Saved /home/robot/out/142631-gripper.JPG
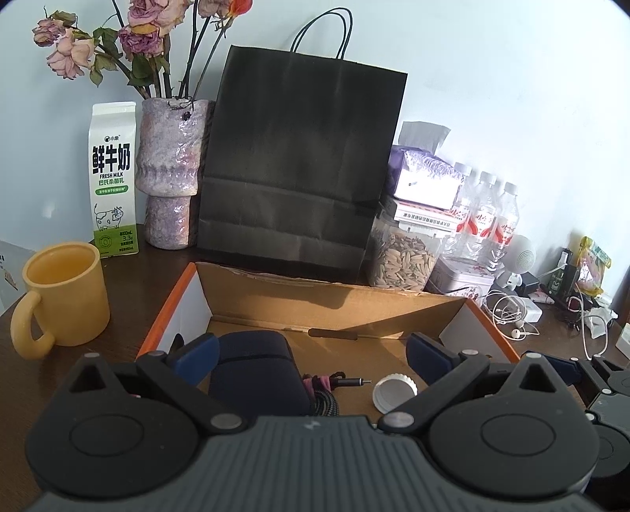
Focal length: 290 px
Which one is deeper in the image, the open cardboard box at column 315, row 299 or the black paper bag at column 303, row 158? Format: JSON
{"result": "black paper bag"}
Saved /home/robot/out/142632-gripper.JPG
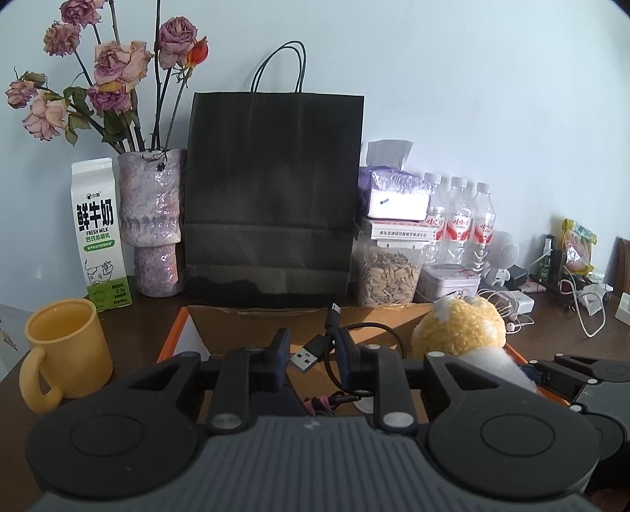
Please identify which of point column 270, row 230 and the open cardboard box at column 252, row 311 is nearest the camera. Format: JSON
{"result": "open cardboard box at column 252, row 311"}
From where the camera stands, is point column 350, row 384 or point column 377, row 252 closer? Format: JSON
{"result": "point column 350, row 384"}
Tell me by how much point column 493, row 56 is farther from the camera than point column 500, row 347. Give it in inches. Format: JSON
{"result_in": 10.5}
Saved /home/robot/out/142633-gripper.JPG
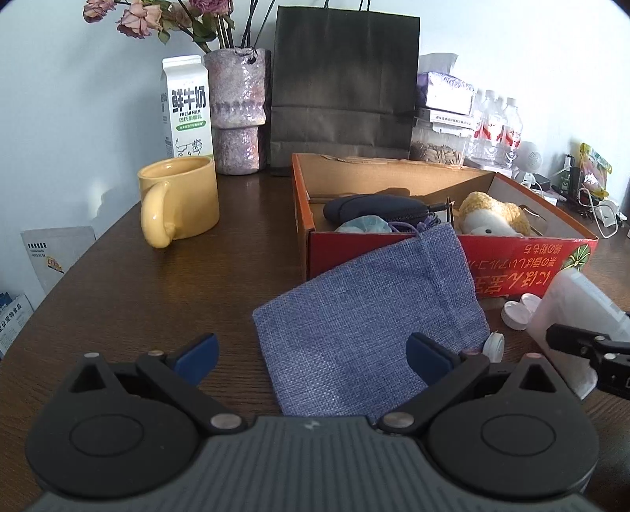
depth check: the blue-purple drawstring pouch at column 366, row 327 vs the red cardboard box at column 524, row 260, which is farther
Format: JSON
{"result": "red cardboard box"}
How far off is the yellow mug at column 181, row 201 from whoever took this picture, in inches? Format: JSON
{"result_in": 11.2}
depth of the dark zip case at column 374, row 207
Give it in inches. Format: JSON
{"result_in": 10.0}
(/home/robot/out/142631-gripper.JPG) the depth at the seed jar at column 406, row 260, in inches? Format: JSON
{"result_in": 17.1}
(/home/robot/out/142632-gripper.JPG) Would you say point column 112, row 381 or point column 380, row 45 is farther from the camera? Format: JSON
{"result": "point column 380, row 45"}
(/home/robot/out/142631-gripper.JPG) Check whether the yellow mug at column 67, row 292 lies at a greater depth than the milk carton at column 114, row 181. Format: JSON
{"result": false}
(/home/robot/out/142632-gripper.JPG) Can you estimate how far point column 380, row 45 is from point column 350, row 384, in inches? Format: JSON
{"result_in": 22.2}
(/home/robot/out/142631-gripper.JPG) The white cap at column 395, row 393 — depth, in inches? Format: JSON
{"result_in": 9.2}
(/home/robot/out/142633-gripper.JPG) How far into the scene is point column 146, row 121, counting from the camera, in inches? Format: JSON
{"result_in": 21.3}
